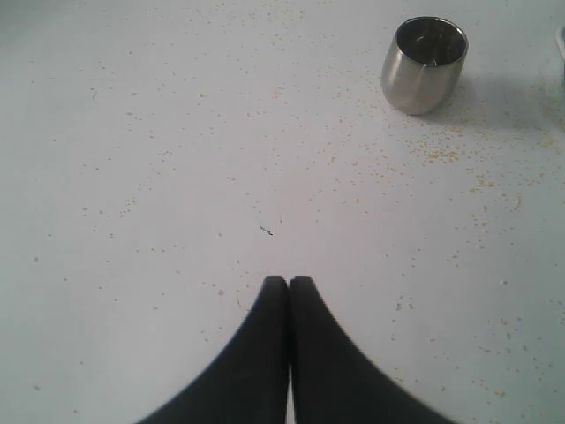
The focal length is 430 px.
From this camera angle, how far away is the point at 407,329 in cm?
35.1

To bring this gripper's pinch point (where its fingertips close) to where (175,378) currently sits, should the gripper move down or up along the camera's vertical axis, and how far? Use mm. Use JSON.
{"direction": "down", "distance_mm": 111}

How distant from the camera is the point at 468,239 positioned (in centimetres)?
38.9

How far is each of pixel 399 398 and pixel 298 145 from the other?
38.9cm

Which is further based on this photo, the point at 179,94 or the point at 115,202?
the point at 179,94

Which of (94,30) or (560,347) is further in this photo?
(94,30)

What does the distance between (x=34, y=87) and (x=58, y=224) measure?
0.613 feet

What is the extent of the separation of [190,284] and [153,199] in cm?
9.6

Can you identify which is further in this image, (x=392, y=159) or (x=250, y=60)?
(x=250, y=60)

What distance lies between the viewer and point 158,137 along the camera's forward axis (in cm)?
45.6

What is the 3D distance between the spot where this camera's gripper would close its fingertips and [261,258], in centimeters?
26.7

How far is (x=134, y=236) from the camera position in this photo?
399 mm

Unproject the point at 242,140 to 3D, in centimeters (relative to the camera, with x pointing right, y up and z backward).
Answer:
(-4.0, 5.5, -45.1)

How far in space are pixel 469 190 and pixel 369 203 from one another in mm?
96

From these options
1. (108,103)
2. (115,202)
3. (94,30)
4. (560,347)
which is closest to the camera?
(560,347)

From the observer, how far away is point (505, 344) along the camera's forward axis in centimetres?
34.4

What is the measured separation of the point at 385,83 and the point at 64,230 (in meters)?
0.34

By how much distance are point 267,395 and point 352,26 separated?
525 mm

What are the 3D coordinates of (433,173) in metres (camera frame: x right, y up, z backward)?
(0.149, 0.018, -0.424)

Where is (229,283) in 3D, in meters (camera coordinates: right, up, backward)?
(-0.044, -0.078, -0.374)

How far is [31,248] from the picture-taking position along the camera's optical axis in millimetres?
396

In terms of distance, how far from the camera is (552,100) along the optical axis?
46.3 centimetres

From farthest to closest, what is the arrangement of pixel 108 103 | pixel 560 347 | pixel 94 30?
pixel 94 30 > pixel 108 103 > pixel 560 347

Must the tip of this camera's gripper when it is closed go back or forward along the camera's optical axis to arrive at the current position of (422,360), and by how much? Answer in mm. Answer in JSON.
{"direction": "forward", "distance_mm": 220}

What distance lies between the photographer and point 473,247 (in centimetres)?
38.5

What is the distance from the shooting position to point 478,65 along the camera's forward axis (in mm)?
490

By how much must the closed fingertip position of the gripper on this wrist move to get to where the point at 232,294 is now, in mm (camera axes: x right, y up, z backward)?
(-43, -55, -249)
